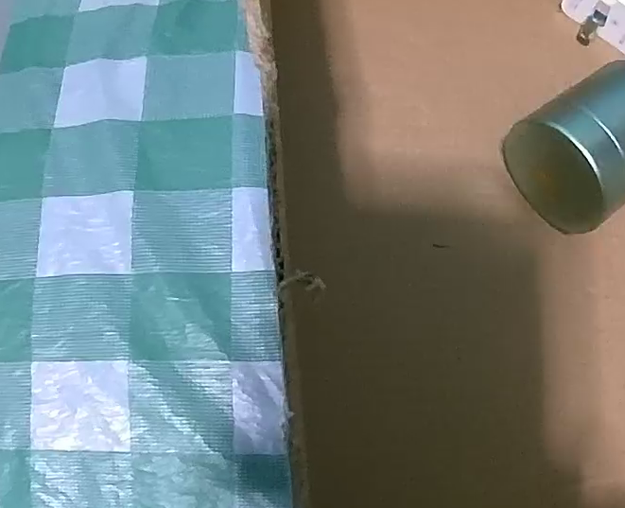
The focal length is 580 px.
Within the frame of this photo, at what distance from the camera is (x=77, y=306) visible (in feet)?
0.600

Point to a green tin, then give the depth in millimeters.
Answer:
[598, 147], 165 millimeters

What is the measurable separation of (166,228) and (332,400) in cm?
8.0

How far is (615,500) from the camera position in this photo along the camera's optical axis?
174mm

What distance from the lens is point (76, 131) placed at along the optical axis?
203 millimetres

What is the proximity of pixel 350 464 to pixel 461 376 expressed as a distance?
0.047m

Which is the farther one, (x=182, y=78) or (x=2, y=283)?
(x=182, y=78)

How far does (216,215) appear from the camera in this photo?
0.640 feet

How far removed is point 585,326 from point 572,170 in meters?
0.058

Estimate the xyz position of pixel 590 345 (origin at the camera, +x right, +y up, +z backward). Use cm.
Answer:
(10.0, -2.8, -19.0)

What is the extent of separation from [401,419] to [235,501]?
5.9 centimetres

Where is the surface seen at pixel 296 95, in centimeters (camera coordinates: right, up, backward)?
(-0.5, 5.9, -21.0)

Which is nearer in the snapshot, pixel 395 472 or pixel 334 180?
pixel 395 472

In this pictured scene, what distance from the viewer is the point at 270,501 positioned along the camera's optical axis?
0.168m

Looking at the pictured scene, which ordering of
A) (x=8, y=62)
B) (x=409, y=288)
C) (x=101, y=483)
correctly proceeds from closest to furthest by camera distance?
(x=101, y=483)
(x=409, y=288)
(x=8, y=62)

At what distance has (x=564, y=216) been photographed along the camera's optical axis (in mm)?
189

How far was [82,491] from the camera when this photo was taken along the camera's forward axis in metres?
0.165

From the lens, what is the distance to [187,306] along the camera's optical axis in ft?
0.607
